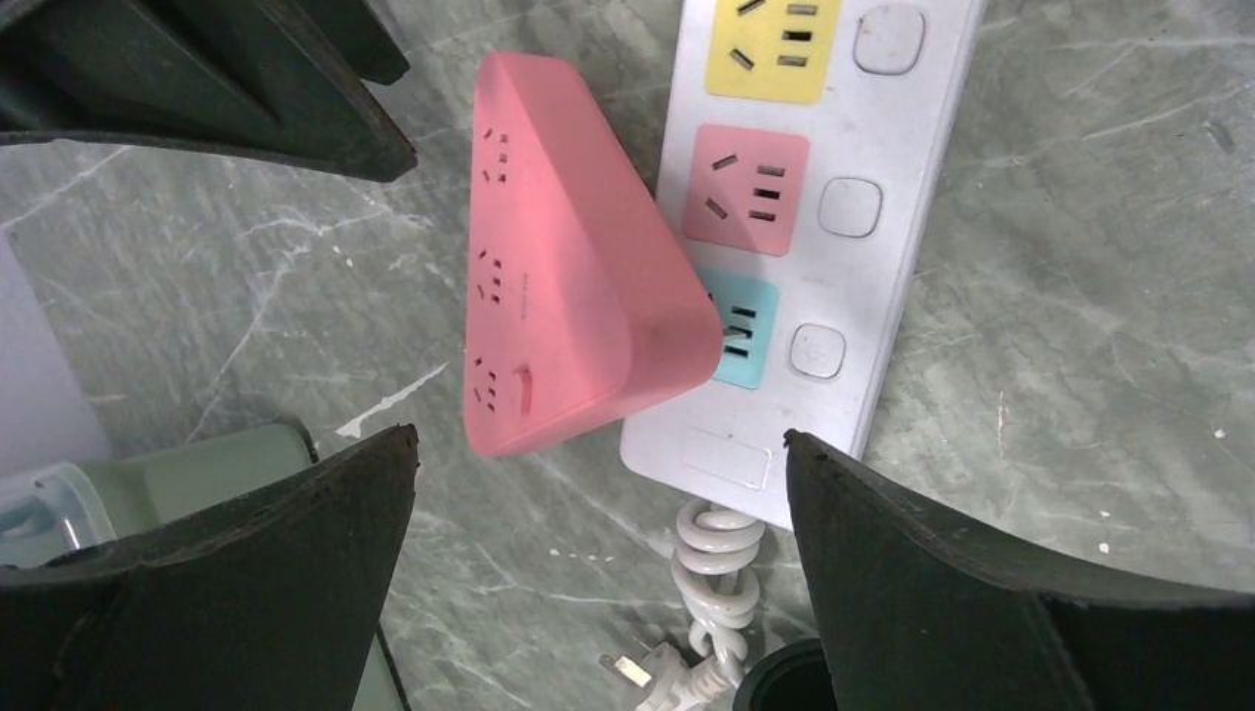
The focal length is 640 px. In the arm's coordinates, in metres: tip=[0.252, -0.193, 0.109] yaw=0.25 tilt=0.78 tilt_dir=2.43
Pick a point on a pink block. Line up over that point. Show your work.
Pink block: at (594, 332)
Spot straight below the gripper: (659, 398)
Offset right in the image ≈ -0.019 m
Offset up in the image ≈ 0.017 m
Image right, in the arm's axes = (cos(yaw), sin(yaw)) = (cos(0.25), sin(0.25)) = (0.969, 0.247)
Image up, in the arm's axes = (-sin(yaw), cos(yaw)) = (-0.247, 0.969)
Move = offset right * image right + offset up * image up = -0.019 * (0.969, 0.247) + 0.017 * (-0.247, 0.969) = (-0.023, 0.012) m
New position = tip + move = (0.252, -0.193) + (-0.023, 0.012) = (0.229, -0.181) m
Length of the move = sqrt((-0.023)^2 + 0.012^2) = 0.026 m
Lined up before the move (within 0.02 m)? 0.026 >= 0.02, so no
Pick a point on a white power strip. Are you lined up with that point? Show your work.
White power strip: at (860, 85)
Spot straight below the gripper: (659, 398)
Offset right in the image ≈ 0.038 m
Offset up in the image ≈ 0.082 m
Image right, in the arm's axes = (cos(yaw), sin(yaw)) = (cos(0.25), sin(0.25)) = (0.969, 0.247)
Image up, in the arm's axes = (-sin(yaw), cos(yaw)) = (-0.247, 0.969)
Move = offset right * image right + offset up * image up = 0.038 * (0.969, 0.247) + 0.082 * (-0.247, 0.969) = (0.017, 0.089) m
New position = tip + move = (0.252, -0.193) + (0.017, 0.089) = (0.269, -0.104) m
Length of the move = sqrt(0.017^2 + 0.089^2) = 0.091 m
Lined up (within 0.02 m)? 0.091 >= 0.02, so no
